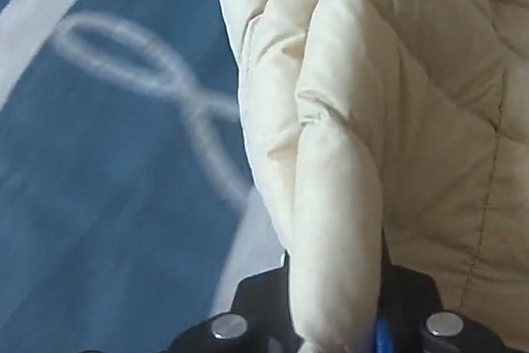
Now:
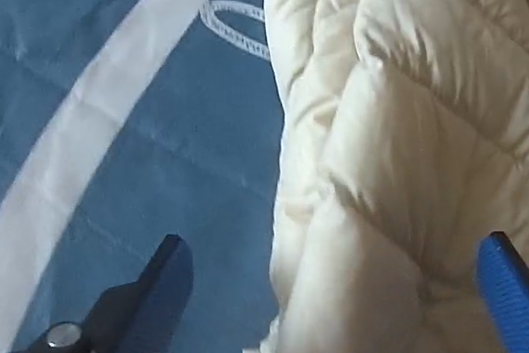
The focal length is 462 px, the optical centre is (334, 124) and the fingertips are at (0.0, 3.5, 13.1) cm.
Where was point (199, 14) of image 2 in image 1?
[52, 34]
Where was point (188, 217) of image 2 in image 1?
[32, 266]
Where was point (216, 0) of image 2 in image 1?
[73, 15]
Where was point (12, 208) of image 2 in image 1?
out of view
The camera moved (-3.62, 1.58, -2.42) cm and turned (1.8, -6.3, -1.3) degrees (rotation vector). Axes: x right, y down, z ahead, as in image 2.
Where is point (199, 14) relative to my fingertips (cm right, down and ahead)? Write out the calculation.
Same point in image 1: (52, 34)
Lens distortion: too large to triangulate
Estimated depth ≈ 20.2 cm
Right of the camera ≈ -6.2 cm
Down from the camera ≈ -5.0 cm
Offset = (right, down, depth) - fingertips = (-6.2, -5.0, 20.2) - (0.0, 3.5, 13.1) = (-6.2, -8.5, 7.1) cm
If I closed now, would that point be between the fingertips? no
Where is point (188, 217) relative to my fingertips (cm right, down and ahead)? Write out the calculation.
Same point in image 1: (32, 266)
Lens distortion: too large to triangulate
Estimated depth ≈ 16.0 cm
Right of the camera ≈ -5.3 cm
Down from the camera ≈ 3.4 cm
Offset = (right, down, depth) - fingertips = (-5.3, 3.4, 16.0) - (0.0, 3.5, 13.1) = (-5.3, -0.1, 2.9) cm
If I closed now, would that point be between the fingertips? no
